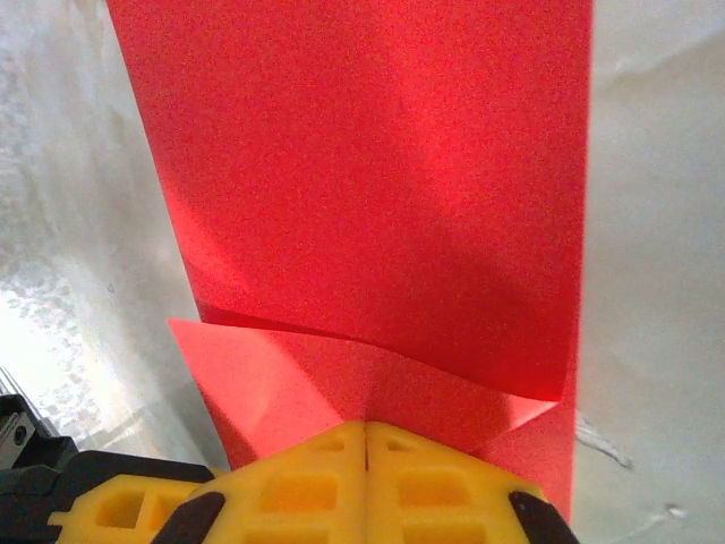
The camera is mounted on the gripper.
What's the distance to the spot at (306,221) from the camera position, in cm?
About 9.0 cm
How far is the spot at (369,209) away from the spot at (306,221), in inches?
About 0.7 in
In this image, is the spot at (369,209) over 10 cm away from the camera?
Nope
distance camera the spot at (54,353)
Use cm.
About 28.7 cm
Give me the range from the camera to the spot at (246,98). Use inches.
About 3.6 in
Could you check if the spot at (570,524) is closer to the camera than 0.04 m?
Nope
